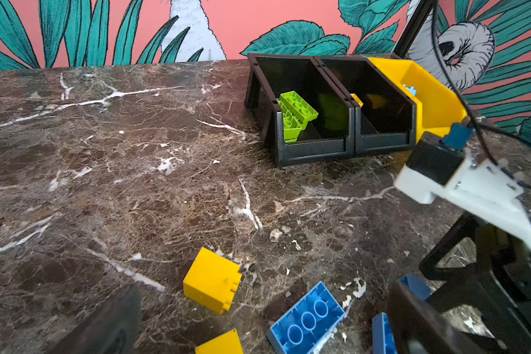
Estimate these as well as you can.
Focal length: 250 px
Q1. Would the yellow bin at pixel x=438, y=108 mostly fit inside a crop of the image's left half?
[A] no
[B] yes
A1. A

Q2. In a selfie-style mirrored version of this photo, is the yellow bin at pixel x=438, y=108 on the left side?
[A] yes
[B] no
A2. A

